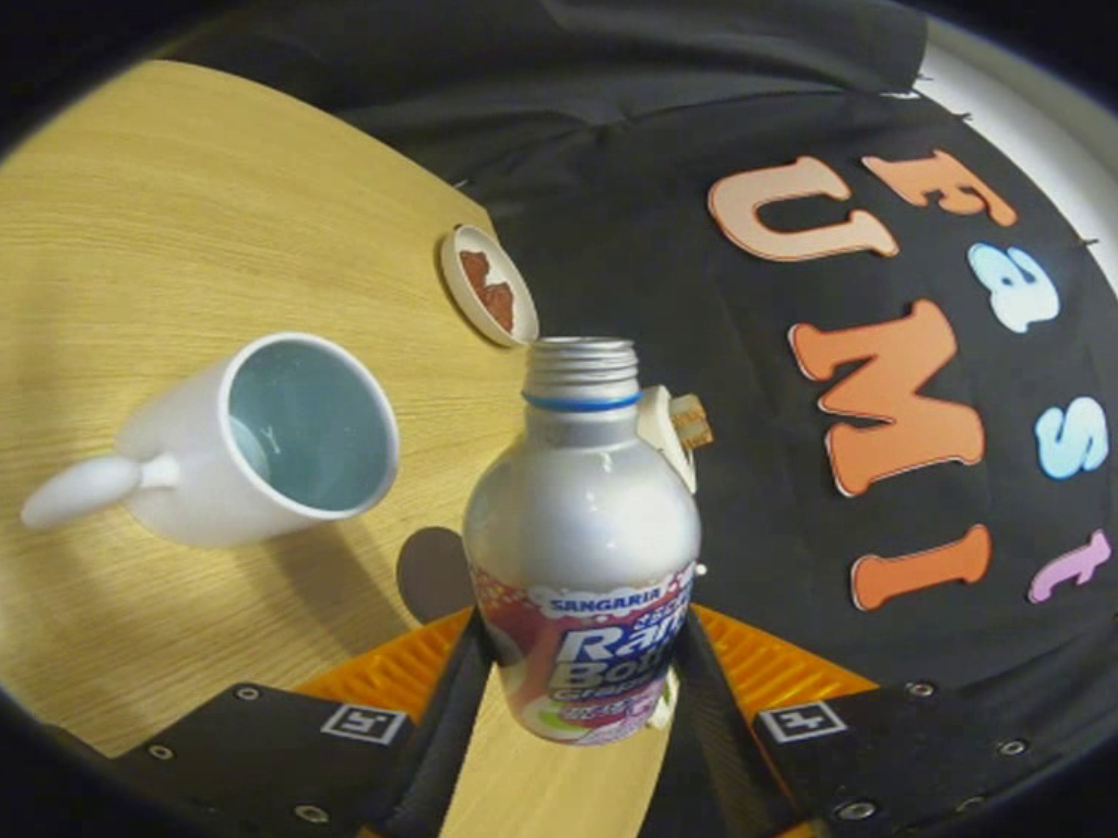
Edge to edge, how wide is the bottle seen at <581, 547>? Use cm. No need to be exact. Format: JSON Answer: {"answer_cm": 6}
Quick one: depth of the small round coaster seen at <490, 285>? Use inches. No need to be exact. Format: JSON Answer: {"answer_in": 25}
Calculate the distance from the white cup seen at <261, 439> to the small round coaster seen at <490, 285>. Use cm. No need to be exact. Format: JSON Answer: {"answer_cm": 50}
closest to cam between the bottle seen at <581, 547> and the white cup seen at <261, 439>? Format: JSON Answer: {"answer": "bottle"}
